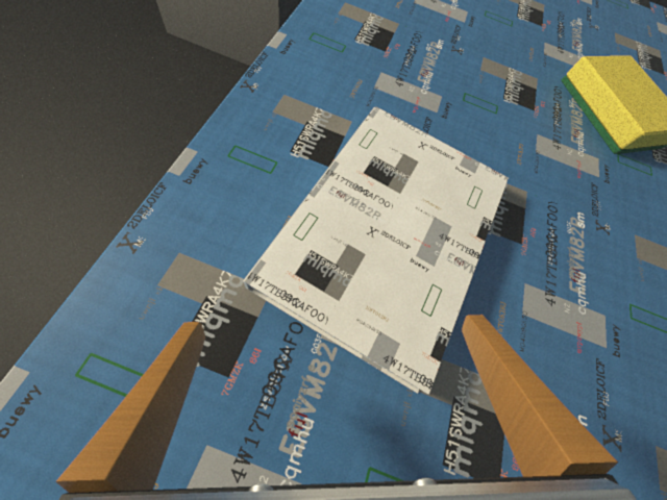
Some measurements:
the surface at (81, 48) vs the book at (385, 248) depth delta:
115.0 cm
d(the book at (385, 248), the sponge at (619, 102)):
28.0 cm
more distant of the surface at (113, 108) / the sponge at (619, 102):
the surface at (113, 108)
